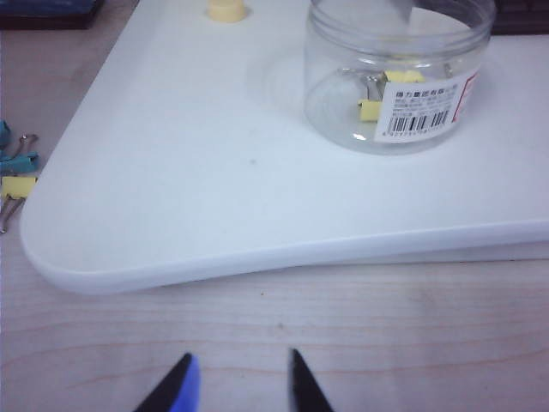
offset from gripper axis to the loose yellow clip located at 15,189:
7.2 in to the left and 1.8 in down
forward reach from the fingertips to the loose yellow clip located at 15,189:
7.3 in
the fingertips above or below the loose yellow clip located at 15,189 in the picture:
below
